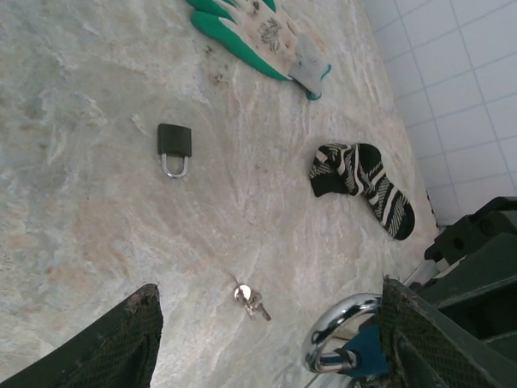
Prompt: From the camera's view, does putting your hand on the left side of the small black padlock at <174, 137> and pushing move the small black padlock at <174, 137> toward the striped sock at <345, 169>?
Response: yes

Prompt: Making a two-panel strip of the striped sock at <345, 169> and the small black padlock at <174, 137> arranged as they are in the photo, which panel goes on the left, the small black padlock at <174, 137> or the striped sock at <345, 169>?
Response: the small black padlock

